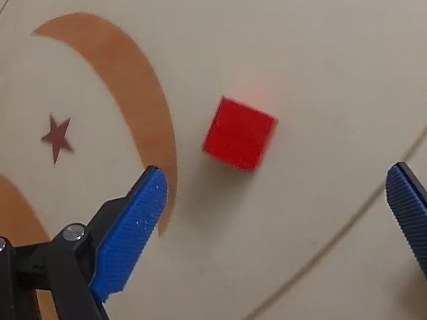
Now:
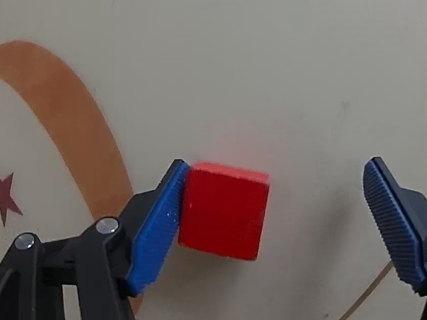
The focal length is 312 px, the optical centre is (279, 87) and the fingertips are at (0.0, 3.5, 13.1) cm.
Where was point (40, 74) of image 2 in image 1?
[100, 39]
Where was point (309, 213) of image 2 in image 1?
[306, 152]
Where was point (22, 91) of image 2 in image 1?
[84, 52]
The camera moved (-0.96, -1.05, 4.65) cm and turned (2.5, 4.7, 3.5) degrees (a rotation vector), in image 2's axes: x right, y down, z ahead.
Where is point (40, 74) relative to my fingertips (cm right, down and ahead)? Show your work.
In image 1: (100, 39)
Lens distortion: too large to triangulate
Depth by eye: about 13.9 cm
Right of the camera: about -13.7 cm
Down from the camera: about -0.7 cm
Offset = (right, down, depth) - fingertips = (-13.7, -0.7, 13.9) - (0.0, 3.5, 13.1) = (-13.7, -4.2, 0.8) cm
Between the fingers? no
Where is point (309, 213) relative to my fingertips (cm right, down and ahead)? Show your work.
In image 1: (306, 152)
Lens distortion: too large to triangulate
Depth by eye: about 12.6 cm
Right of the camera: about 1.3 cm
Down from the camera: about 5.4 cm
Offset = (right, down, depth) - fingertips = (1.3, 5.4, 12.6) - (0.0, 3.5, 13.1) = (1.3, 1.9, -0.5) cm
Between the fingers? maybe
